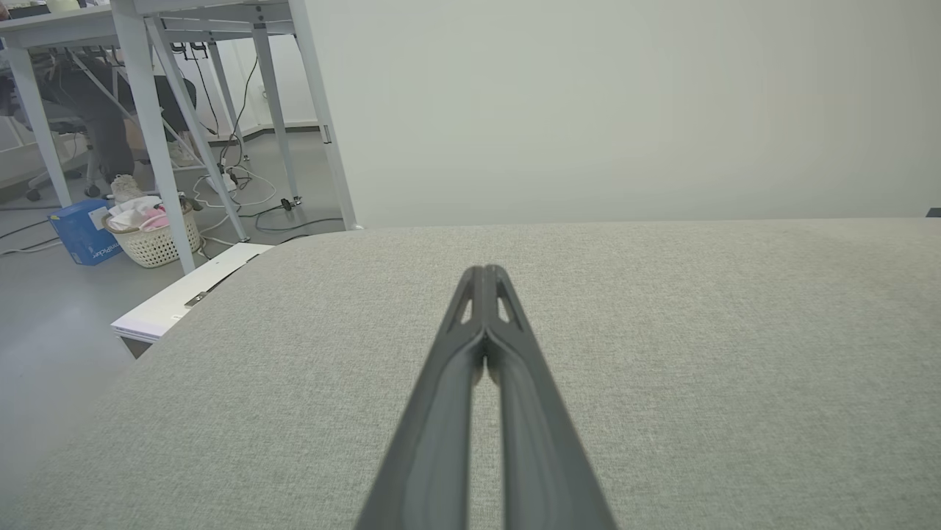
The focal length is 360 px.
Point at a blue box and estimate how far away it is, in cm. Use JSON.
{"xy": [90, 241], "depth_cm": 125.3}
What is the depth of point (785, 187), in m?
0.637
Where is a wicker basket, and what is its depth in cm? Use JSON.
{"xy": [148, 247], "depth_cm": 117.7}
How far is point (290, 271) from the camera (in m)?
0.424
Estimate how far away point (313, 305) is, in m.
0.356
